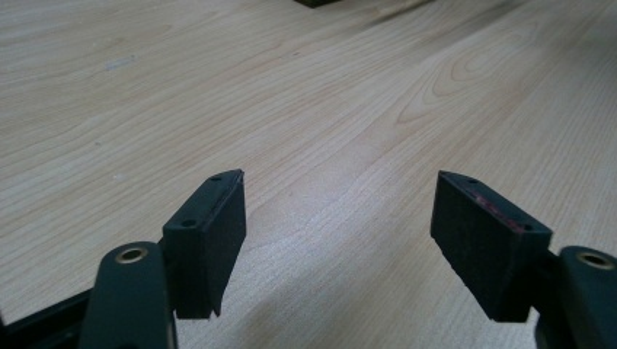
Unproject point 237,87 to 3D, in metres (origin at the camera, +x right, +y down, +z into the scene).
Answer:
(-0.049, -0.060, 0.219)

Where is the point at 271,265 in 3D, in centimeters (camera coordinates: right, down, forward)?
(-1.6, 3.8, 13.2)

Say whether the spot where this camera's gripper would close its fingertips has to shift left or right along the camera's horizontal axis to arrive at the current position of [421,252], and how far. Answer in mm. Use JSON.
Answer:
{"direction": "right", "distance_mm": 40}

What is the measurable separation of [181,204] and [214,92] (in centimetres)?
9.4

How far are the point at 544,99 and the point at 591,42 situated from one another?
13.2 centimetres

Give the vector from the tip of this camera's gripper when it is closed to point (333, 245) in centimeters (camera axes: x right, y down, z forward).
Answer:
(0.2, 2.4, 2.6)

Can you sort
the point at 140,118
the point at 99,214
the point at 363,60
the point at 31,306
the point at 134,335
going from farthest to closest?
the point at 363,60 → the point at 140,118 → the point at 99,214 → the point at 31,306 → the point at 134,335

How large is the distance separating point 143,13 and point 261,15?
0.365 feet

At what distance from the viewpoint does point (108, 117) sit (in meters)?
0.19

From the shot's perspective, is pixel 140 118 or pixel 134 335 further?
pixel 140 118

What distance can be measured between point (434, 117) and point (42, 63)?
11.14 inches

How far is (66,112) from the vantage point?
0.19m

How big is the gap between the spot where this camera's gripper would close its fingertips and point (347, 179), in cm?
5.3

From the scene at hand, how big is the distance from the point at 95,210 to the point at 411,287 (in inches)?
5.73

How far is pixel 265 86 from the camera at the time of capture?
0.22 meters

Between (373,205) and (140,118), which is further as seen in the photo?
(140,118)

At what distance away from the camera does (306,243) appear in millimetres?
139

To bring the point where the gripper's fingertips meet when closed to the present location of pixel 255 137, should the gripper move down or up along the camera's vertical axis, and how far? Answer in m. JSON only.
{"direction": "up", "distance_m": 0.029}

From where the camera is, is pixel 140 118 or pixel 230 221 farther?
pixel 140 118

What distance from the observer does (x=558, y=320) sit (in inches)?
2.37

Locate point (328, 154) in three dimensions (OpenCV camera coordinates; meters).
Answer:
(0.011, -0.011, 0.177)

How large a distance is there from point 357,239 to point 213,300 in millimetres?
82

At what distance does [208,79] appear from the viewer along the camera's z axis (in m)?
0.23

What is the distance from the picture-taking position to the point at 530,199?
161mm

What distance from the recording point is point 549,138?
0.19 m

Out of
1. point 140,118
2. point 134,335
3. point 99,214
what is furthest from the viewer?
point 140,118

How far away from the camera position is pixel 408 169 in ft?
0.56
